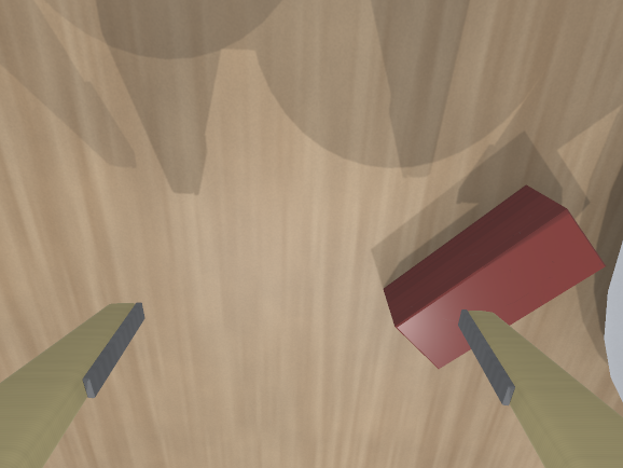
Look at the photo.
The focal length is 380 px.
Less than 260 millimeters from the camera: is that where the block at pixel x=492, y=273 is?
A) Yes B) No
A)
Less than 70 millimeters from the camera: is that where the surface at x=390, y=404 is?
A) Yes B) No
B)
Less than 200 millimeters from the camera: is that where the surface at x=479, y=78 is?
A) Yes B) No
A)
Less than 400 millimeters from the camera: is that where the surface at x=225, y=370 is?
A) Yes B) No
A)
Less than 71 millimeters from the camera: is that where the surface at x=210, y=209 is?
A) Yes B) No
B)
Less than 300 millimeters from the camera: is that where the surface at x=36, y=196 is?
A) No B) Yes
B)
